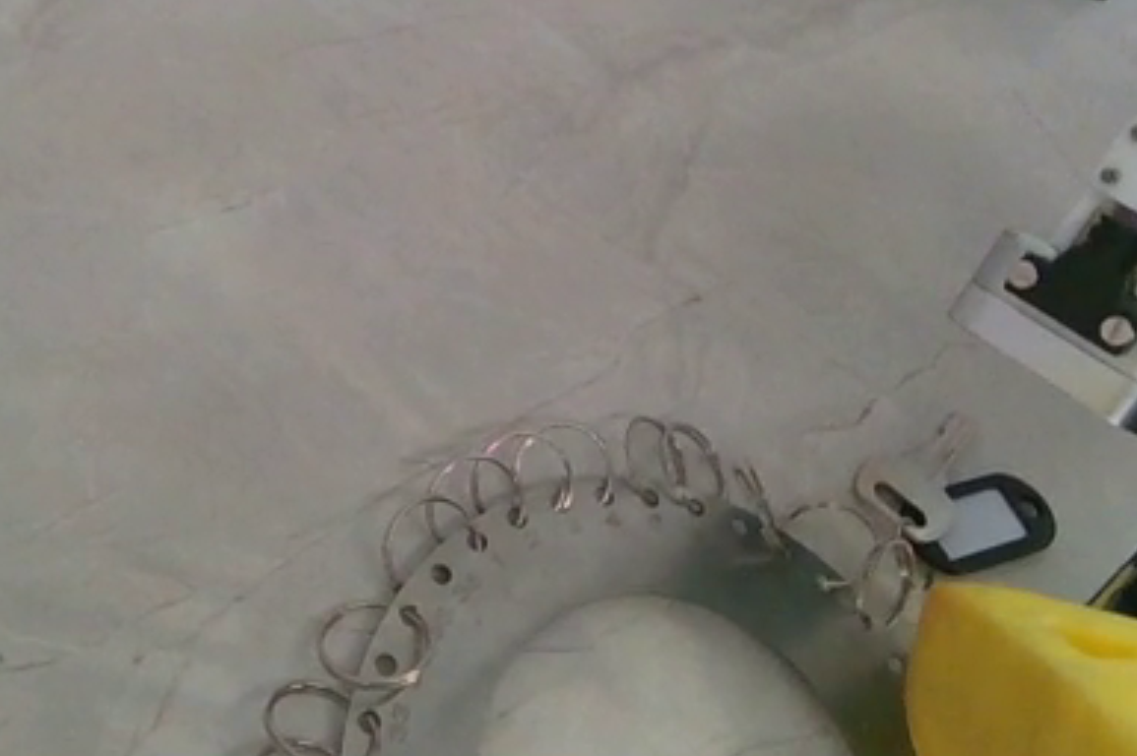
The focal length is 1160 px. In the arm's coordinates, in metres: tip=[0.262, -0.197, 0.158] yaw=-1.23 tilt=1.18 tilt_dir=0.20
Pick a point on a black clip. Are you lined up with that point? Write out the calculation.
Black clip: at (964, 506)
Where the gripper would land if it went straight down: below the picture
Offset right in the picture: about 0.193 m
Offset up in the picture: about 0.104 m
Picture right, in the arm's axes = (cos(yaw), sin(yaw)) = (cos(-1.23), sin(-1.23)) = (0.334, -0.942)
Picture up, in the arm's axes = (-sin(yaw), cos(yaw)) = (0.942, 0.334)
Move = offset right * picture right + offset up * picture up = 0.193 * (0.334, -0.942) + 0.104 * (0.942, 0.334) = (0.162, -0.147) m
New position = tip + move = (0.262, -0.197) + (0.162, -0.147) = (0.424, -0.344) m
Distance to move = sqrt(0.162^2 + (-0.147)^2) = 0.219 m
Lined up (within 0.02 m)? 0.219 >= 0.02, so no
